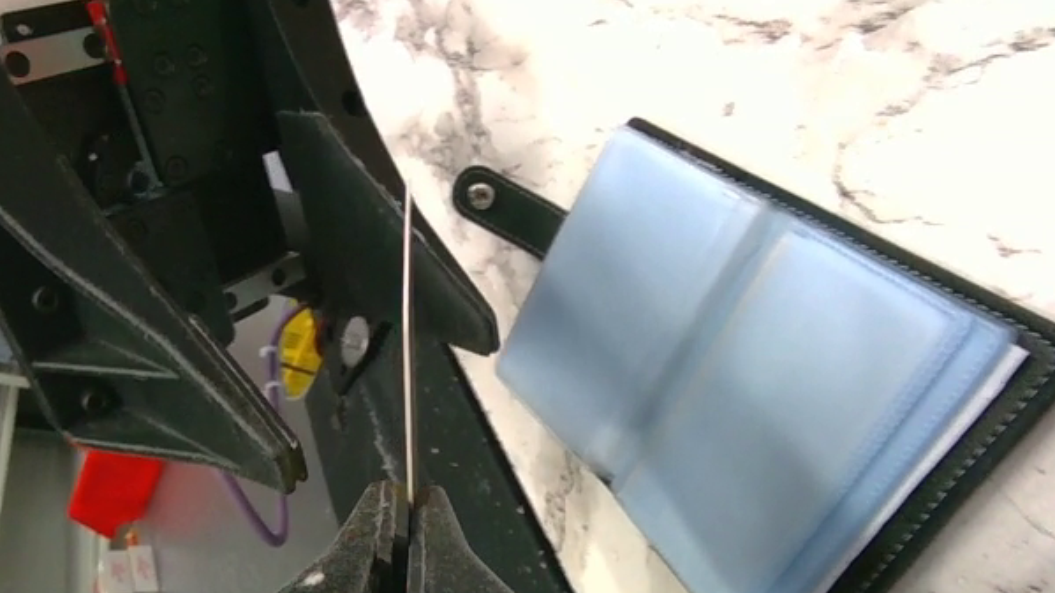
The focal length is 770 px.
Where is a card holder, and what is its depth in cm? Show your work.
Pixel: (781, 379)
Edges: (677, 573), (849, 226)
Size in pixels = √((849 − 677)² + (573 − 226)²) = 387 px
Physical size ≈ 10.2 cm
Distance from the camera = focal length × physical size ÷ size in pixels = 770 × 10.2 ÷ 387 = 20.3 cm
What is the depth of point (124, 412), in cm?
20.4
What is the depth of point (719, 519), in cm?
20.4
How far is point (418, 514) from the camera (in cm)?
12.2
